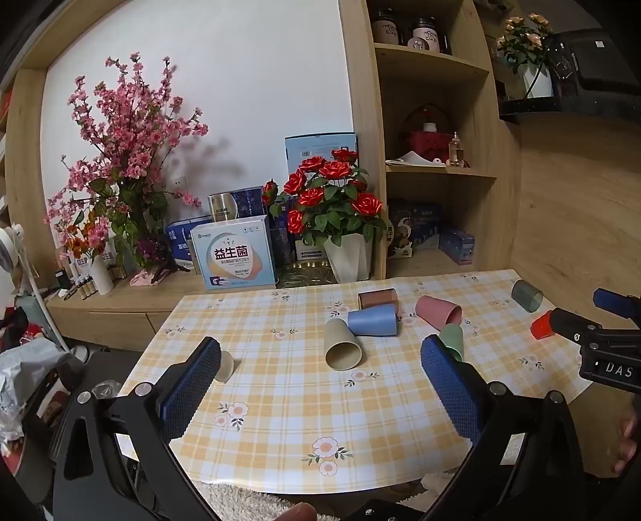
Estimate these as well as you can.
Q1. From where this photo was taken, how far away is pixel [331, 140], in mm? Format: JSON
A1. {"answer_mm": 860}

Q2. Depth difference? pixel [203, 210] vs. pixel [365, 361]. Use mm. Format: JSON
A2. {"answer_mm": 553}

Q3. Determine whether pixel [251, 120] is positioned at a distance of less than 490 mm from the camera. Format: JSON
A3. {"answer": false}

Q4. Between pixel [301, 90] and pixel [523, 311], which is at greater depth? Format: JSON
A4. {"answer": "pixel [301, 90]"}

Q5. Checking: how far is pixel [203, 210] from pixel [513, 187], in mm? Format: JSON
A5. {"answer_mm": 1294}

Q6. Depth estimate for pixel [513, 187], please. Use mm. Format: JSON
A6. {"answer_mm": 641}

